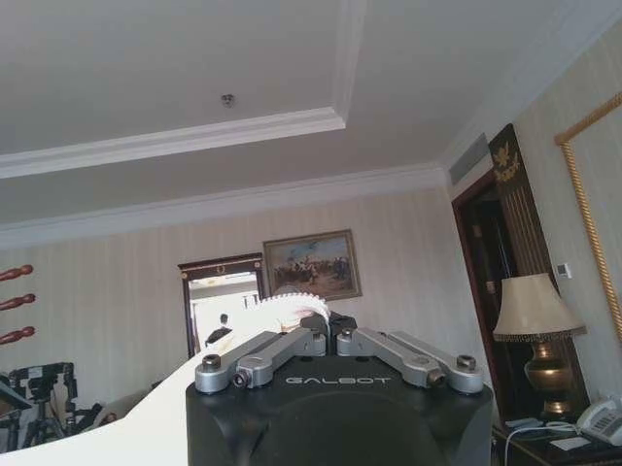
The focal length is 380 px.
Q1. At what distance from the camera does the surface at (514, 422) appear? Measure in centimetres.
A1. Somewhere near 192.5 cm.

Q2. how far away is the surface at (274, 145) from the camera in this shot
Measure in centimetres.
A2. Around 273.7 cm.

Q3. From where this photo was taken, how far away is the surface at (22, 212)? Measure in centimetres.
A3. 323.4 cm, roughly.

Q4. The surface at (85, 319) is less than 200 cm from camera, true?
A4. Nope

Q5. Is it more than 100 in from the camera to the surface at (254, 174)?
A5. Yep

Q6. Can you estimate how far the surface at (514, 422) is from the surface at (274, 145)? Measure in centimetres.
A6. About 222.0 cm.

